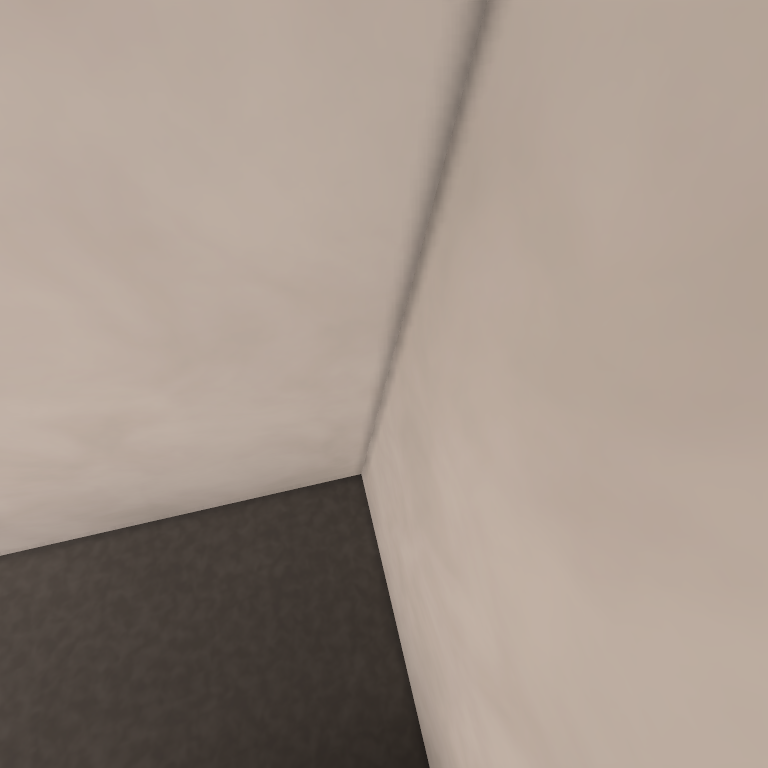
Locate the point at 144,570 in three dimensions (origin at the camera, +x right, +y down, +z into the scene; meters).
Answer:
(-0.927, 0.722, 1.499)

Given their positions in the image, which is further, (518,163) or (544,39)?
(518,163)

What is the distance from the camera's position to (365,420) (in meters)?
1.182

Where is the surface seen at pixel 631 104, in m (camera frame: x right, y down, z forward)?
(0.147, -0.166, 0.230)

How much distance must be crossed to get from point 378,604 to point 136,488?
0.989 meters

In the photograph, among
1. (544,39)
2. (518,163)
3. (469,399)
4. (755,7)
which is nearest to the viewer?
(755,7)

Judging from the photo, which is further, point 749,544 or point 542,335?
point 542,335

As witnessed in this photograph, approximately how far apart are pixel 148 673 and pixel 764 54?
1.935 meters

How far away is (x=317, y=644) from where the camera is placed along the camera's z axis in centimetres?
145.6

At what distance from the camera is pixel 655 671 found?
28.7cm

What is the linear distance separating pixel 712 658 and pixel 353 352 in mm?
674

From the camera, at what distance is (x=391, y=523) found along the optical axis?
1241mm

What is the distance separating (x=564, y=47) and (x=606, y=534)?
362mm

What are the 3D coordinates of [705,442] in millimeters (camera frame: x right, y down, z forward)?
(184, 34, 222)

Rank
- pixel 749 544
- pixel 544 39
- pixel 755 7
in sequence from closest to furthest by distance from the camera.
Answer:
pixel 755 7
pixel 749 544
pixel 544 39

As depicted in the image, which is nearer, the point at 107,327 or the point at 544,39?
the point at 544,39

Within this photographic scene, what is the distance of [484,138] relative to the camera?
382 mm

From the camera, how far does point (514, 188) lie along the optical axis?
1.148 ft

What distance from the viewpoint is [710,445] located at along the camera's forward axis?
0.219 meters

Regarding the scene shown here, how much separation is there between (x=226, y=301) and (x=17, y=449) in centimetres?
63.4

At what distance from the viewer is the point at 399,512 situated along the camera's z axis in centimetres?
109.0

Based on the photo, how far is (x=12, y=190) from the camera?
1.246ft

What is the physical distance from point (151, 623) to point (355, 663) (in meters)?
0.767
